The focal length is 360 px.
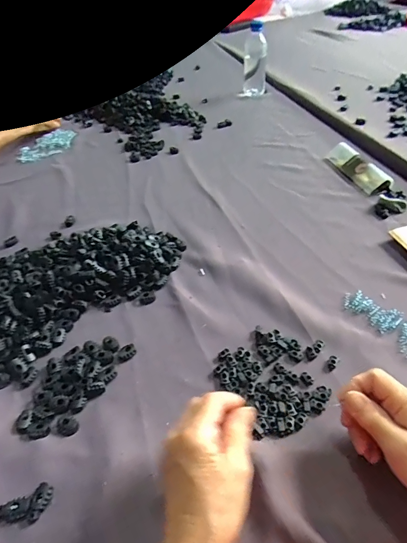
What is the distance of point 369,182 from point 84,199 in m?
0.536

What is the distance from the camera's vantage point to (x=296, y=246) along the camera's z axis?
55.2 centimetres

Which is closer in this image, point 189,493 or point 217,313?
point 189,493

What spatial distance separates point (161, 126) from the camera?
0.944 m

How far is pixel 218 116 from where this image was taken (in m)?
0.966

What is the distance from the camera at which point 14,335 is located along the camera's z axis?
458mm

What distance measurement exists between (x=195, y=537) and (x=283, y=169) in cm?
64.8

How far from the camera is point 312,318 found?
454 mm

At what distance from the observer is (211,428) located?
278mm

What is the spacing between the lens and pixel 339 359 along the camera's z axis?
40.7 centimetres

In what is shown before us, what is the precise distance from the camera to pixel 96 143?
911mm

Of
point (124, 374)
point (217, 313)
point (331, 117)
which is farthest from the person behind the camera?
point (331, 117)

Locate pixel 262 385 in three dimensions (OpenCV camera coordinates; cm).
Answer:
(6.4, 12.2, 39.0)

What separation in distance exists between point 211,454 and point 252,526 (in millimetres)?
93

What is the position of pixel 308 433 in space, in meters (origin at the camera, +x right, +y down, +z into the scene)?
(0.102, 0.157, 0.351)

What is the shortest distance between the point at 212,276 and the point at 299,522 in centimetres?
30.8

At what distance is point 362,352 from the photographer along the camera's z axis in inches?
16.27

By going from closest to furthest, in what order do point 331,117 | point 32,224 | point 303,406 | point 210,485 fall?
point 210,485, point 303,406, point 32,224, point 331,117

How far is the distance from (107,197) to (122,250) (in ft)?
0.749

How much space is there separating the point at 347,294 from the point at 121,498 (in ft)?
1.144

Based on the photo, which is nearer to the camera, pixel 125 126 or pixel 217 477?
pixel 217 477

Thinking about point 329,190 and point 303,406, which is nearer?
point 303,406

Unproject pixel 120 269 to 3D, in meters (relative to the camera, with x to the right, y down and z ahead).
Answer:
(-0.118, -0.003, 0.518)
